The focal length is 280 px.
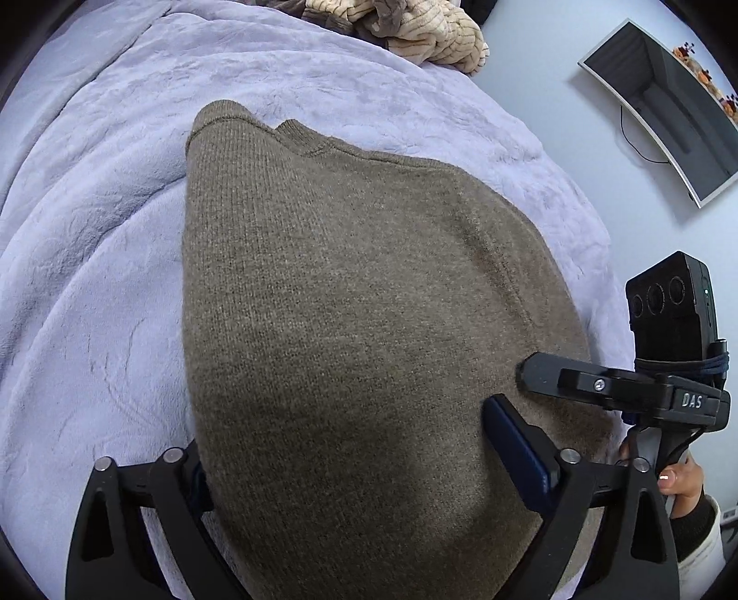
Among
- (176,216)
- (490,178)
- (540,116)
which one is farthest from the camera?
(540,116)

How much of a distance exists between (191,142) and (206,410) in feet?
0.350

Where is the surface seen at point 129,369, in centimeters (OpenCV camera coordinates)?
(-9.9, 2.2, 8.4)

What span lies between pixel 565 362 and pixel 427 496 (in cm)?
8.2

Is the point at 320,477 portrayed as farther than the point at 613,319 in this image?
No

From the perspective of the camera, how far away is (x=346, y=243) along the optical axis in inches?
3.80

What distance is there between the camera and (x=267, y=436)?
0.061m

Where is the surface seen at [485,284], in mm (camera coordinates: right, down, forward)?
(55, -15, 130)

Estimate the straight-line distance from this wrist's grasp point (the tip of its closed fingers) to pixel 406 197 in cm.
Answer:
9.6

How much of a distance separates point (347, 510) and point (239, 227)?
0.085m

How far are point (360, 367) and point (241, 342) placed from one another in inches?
1.29

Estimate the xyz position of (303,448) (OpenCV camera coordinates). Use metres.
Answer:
(-0.017, 0.033, 0.064)

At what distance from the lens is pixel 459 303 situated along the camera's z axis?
116 mm

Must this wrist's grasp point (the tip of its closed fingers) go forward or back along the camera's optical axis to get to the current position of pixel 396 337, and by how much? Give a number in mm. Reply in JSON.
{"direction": "back", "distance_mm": 42}

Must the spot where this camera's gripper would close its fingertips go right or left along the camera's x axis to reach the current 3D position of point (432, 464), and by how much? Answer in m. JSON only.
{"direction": "right", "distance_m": 0.020}

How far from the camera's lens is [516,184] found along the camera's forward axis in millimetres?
249

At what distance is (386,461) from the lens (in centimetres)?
7.3

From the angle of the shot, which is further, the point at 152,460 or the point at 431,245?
the point at 431,245

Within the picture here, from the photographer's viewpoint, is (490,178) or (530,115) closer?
(490,178)

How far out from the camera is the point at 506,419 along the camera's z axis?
87 millimetres

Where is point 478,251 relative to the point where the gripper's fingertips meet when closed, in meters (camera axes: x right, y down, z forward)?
(0.054, -0.067, 0.004)

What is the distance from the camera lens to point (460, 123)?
0.236m

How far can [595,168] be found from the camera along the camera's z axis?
2.496 ft

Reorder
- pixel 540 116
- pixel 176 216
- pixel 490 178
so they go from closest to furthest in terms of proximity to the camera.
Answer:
pixel 176 216
pixel 490 178
pixel 540 116

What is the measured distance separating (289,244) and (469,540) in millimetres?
122

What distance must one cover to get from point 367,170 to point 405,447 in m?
0.129

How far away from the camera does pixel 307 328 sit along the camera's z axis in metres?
0.074
